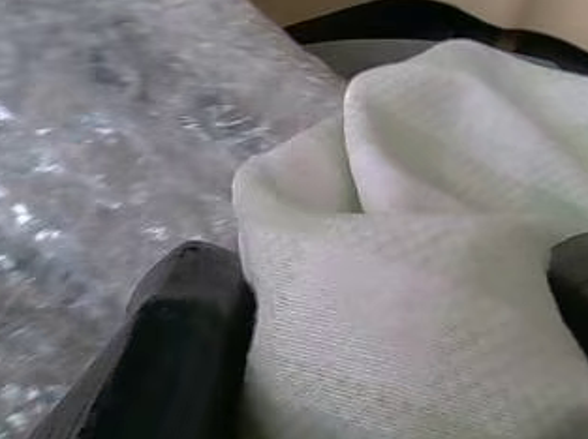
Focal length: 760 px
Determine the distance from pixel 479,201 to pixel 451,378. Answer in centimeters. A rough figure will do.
Straight line: 5 centimeters.
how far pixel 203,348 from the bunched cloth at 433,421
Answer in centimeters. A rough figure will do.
Around 2 centimeters.
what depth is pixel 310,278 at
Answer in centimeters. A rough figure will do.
Its depth is about 7 centimeters.
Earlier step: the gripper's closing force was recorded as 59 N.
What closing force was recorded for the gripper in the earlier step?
59 N
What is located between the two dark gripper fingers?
A pale, folded fabric.
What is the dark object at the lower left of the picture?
It is one of the gripper's fingers.
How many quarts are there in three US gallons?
Twelve quarts
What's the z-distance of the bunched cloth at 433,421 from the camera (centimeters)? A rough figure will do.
Close to 6 centimeters.
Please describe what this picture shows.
A close-up view shows a folded, pale fabric between two dark gripper fingers, with a shiny, crinkled, transparent plastic-like material on the left.
